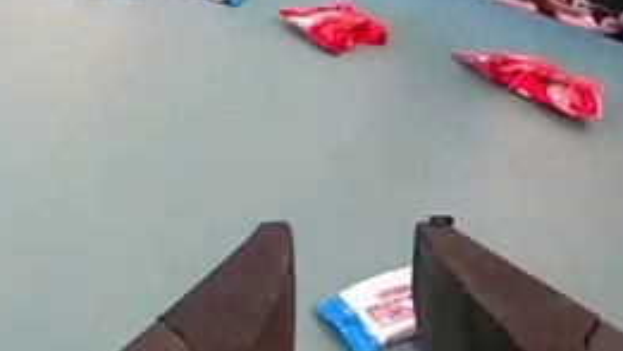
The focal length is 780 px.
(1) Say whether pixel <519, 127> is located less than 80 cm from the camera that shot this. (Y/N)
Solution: Y.
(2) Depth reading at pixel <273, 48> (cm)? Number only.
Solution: 56.3
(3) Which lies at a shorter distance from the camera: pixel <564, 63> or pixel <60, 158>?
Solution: pixel <60, 158>
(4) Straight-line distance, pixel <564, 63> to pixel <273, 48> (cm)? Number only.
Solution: 28.9
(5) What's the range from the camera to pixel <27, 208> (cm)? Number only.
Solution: 34.4
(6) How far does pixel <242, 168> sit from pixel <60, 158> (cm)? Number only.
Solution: 9.5
